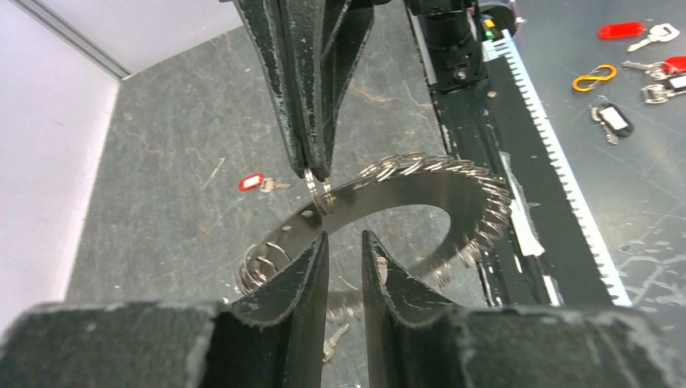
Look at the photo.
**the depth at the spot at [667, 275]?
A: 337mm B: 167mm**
A

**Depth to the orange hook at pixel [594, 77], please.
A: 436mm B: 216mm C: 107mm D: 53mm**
A

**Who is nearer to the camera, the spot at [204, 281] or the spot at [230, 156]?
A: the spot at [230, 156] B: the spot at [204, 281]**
B

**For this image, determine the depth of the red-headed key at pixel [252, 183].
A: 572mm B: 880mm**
A

